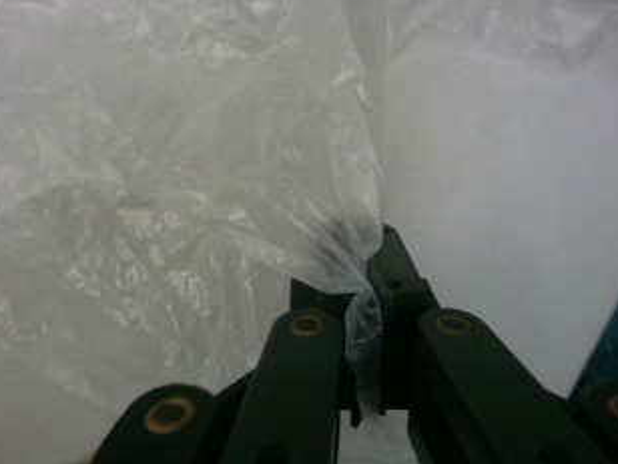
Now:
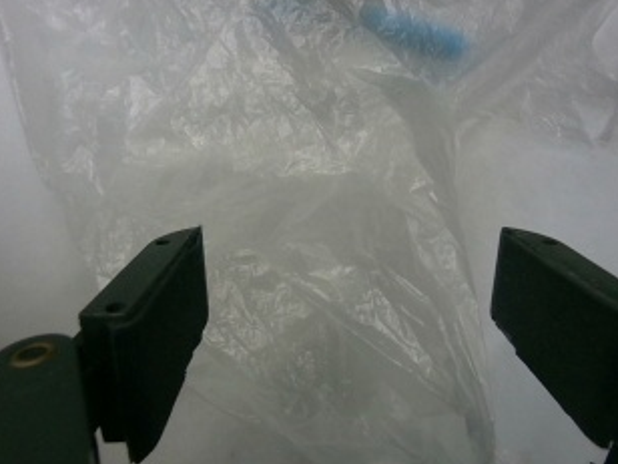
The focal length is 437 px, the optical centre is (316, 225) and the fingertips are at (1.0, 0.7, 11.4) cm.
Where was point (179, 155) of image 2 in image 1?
[31, 12]
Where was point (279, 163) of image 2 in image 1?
[174, 34]
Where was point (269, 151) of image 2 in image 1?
[161, 15]
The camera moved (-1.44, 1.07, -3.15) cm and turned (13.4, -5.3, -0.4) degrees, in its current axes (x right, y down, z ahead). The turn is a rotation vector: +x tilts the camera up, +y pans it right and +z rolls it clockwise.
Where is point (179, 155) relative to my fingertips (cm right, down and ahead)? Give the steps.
In image 1: (31, 12)
Lens distortion: small
Without the rotation = (31, 12) rotated by (-13.4, 5.3, 0.4) degrees = (105, 133)
Shift in x = 105 - 179 = -74 px
Pixels from centre = 105 - 316 = -211 px
Depth = (focal length × move right - pixels from centre × move ahead) / shift = (437 × (-1.44) - (-211) × (-3.15)) / (-74) = (-629.28 - 664.65) / (-74) = -1293.93 / (-74) = 17.5 cm
Right of the camera = (x - centre x) × depth / focal length = (179 - 316) × 17.5 / 437 = -5.5 cm
Down from the camera = (y - centre y) × depth / focal length = (155 - 225) × 17.5 / 437 = -2.8 cm
Offset = (right, down, depth) - fingertips = (-5.5, -2.8, 17.5) - (1.0, 0.7, 11.4) = (-6.5, -3.5, 6.1) cm
If I closed now, would that point be between the fingertips? no
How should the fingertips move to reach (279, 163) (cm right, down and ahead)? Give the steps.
In image 1: (174, 34)
Lens distortion: small
Without the rotation = (174, 34) rotated by (-13.4, 5.3, 0.4) degrees = (227, 149)
Shift in x = 227 - 279 = -52 px
Pixels from centre = 227 - 316 = -89 px
Depth = (focal length × move right - pixels from centre × move ahead) / shift = (437 × (-1.44) - (-89) × (-3.15)) / (-52) = (-629.28 - 280.35) / (-52) = -909.63 / (-52) = 17.5 cm
Right of the camera = (x - centre x) × depth / focal length = (279 - 316) × 17.5 / 437 = -1.5 cm
Down from the camera = (y - centre y) × depth / focal length = (163 - 225) × 17.5 / 437 = -2.5 cm
Offset = (right, down, depth) - fingertips = (-1.5, -2.5, 17.5) - (1.0, 0.7, 11.4) = (-2.5, -3.2, 6.1) cm
If I closed now, would that point be between the fingertips? no
